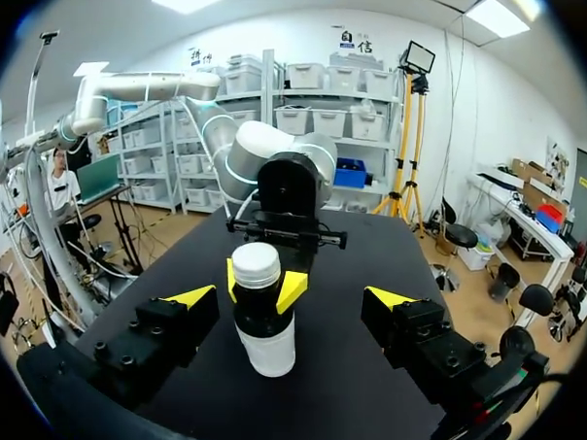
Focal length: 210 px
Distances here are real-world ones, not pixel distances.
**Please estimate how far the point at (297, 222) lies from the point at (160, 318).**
18.7cm

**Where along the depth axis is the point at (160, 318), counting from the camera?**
6.1cm

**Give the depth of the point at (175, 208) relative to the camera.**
232.6cm

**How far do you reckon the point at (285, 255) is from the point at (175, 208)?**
260.4cm

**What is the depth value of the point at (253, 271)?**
14.8cm

